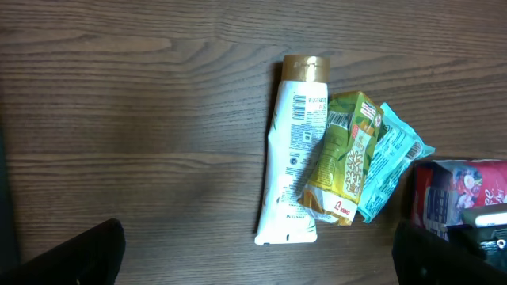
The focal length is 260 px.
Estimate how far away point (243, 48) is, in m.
0.287
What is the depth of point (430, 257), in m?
0.071
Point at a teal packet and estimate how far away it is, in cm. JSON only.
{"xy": [400, 149], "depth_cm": 29.3}
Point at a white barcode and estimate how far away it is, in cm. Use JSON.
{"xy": [299, 99], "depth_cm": 25.7}
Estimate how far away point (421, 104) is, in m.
0.330
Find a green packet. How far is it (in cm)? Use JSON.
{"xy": [329, 197], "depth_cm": 24.0}
